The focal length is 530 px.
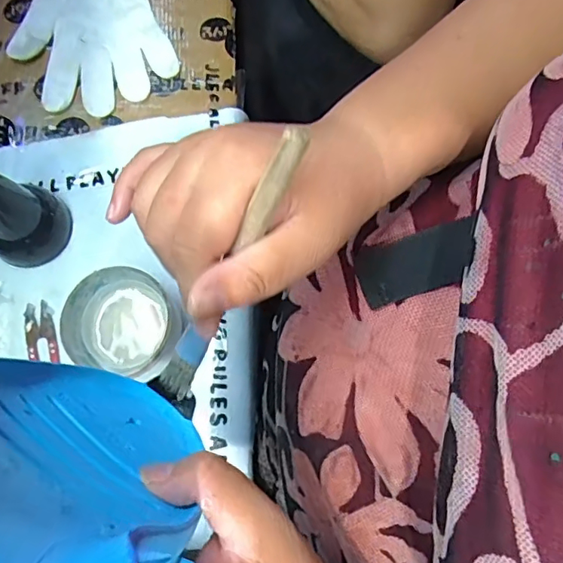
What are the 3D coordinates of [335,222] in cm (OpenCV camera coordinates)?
(2.3, -2.5, 22.9)

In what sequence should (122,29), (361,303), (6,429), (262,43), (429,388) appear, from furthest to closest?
(262,43)
(122,29)
(361,303)
(429,388)
(6,429)

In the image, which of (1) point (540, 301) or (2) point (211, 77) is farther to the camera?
(2) point (211, 77)

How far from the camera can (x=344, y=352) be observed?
282 millimetres

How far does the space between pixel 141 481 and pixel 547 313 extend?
16.1cm

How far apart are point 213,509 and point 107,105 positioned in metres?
0.40

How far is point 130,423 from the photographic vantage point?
25.0 cm

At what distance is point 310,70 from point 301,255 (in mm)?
531

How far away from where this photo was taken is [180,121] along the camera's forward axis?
0.48 metres

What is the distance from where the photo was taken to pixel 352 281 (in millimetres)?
292

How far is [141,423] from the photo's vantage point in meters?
0.26

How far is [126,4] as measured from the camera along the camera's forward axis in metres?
0.50

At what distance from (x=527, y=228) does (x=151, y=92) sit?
1.301 feet

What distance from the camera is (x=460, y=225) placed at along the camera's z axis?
26.1cm

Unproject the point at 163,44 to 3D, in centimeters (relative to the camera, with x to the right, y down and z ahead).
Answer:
(-11.5, -23.1, 49.6)

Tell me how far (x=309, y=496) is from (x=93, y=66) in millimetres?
421

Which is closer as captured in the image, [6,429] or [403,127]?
[6,429]

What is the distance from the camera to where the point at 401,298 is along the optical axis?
10.40 inches

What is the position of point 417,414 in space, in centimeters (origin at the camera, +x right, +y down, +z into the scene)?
(6.1, 6.0, 24.9)

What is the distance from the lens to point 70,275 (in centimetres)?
44.6

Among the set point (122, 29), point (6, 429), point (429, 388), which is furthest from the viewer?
point (122, 29)

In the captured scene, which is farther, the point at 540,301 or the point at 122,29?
the point at 122,29

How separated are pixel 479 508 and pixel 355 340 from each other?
112mm
